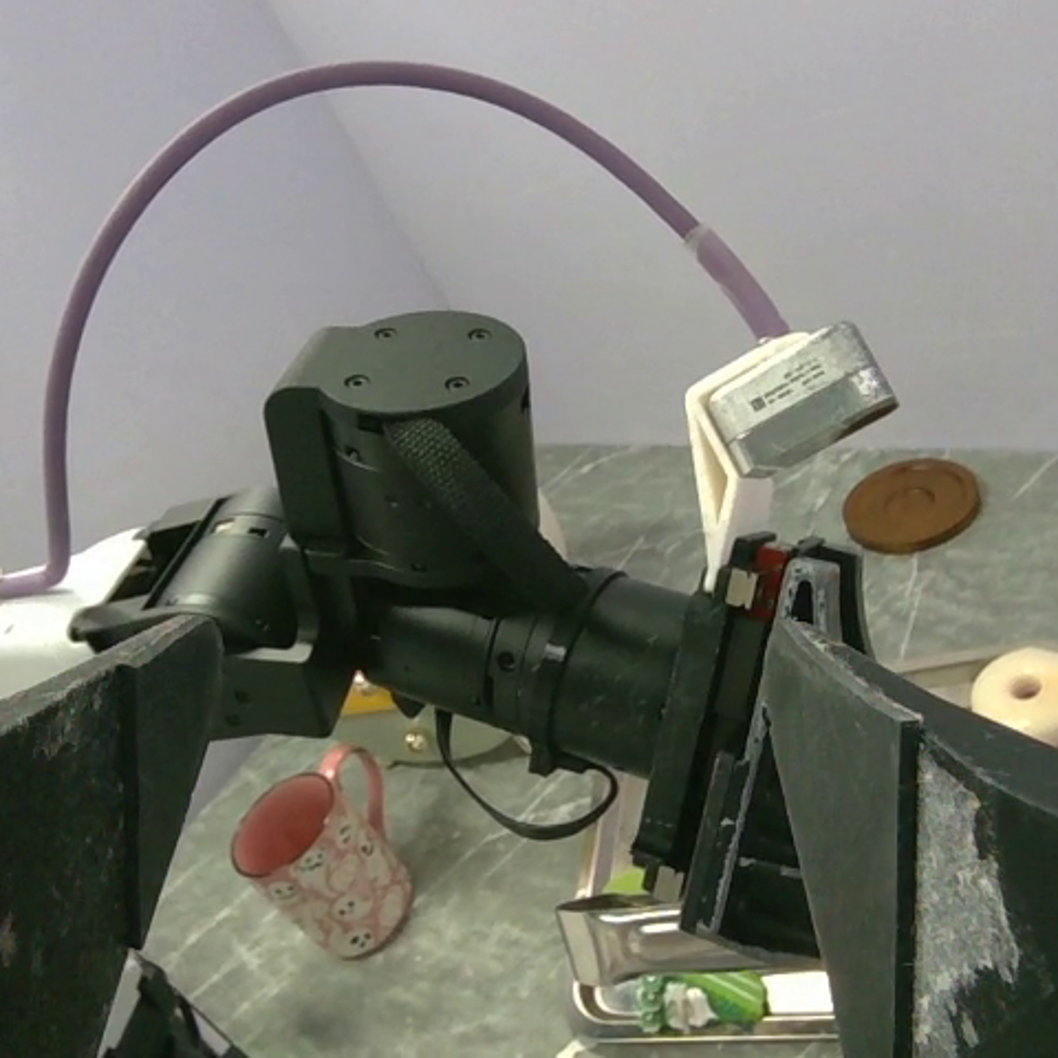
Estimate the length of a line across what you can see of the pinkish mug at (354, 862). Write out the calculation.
Actual size ≈ 13.4 cm
Endpoints: (278, 786), (405, 913)
Size in pixels = √((405 − 278)² + (913 − 786)²) = 180 px
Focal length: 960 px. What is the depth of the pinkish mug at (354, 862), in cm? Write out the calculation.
Distance = focal length × actual size ÷ size in pixels = 960 × 13.4 ÷ 180 = 71.5 cm
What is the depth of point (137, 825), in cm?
12.0
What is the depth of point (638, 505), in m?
1.002
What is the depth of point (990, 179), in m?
0.687
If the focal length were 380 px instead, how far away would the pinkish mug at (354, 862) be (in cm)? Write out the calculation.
Distance = focal length × actual size ÷ size in pixels = 380 × 13.4 ÷ 180 = 28.3 cm
